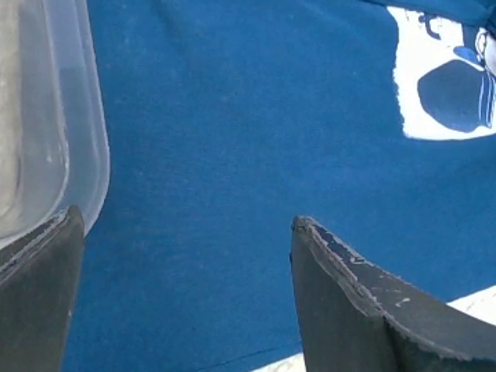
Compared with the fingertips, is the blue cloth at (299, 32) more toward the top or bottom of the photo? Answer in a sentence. The blue cloth at (299, 32) is closer to the top edge than the fingertips.
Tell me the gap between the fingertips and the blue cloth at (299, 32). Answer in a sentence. The blue cloth at (299, 32) is 0.246 m away.
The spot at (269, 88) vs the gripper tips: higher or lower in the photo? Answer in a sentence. The spot at (269, 88) is higher in the photo.
